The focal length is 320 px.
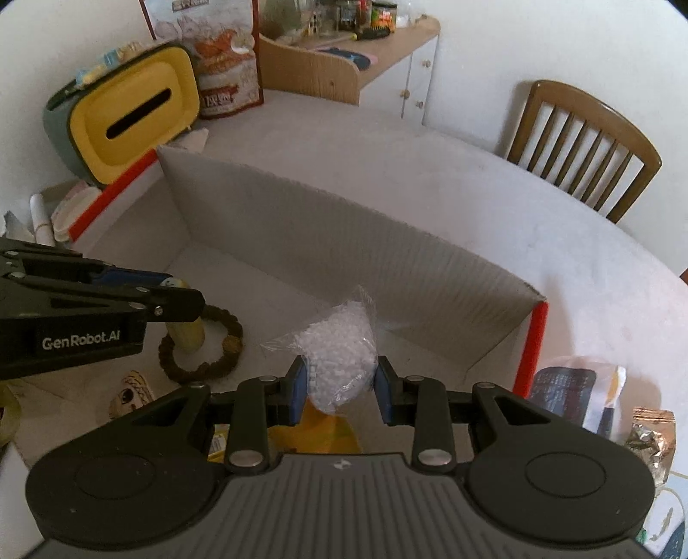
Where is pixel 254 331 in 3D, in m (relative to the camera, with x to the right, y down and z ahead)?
(-0.065, 0.035, 0.239)

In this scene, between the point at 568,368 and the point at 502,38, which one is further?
the point at 502,38

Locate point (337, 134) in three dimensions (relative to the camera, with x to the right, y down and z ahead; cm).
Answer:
(-0.2, -19.4, 37.9)

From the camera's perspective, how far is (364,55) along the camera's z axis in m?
0.479

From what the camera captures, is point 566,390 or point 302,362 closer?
point 302,362

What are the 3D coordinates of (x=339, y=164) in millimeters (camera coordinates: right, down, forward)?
(0, -137, 345)

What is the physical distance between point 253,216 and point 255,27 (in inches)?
12.11

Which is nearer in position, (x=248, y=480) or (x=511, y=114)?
(x=248, y=480)

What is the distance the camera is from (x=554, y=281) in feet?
0.886

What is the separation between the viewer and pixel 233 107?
1.306 ft

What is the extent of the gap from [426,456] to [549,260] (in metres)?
0.309

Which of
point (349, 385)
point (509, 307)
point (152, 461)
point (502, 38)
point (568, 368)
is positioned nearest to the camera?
point (152, 461)

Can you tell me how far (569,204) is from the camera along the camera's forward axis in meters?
0.329

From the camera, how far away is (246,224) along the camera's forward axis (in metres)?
0.226

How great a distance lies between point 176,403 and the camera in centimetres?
7.5

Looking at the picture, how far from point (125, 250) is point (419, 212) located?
27.0cm

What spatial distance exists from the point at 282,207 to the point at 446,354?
0.153 m

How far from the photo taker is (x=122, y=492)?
1.51 inches

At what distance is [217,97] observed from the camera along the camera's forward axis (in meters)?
0.375

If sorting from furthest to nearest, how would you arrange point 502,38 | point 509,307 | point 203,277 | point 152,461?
point 502,38
point 203,277
point 509,307
point 152,461

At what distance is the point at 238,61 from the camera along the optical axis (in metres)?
0.340

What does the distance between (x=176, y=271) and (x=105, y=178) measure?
164 mm

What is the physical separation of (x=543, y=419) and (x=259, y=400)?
7.3 cm
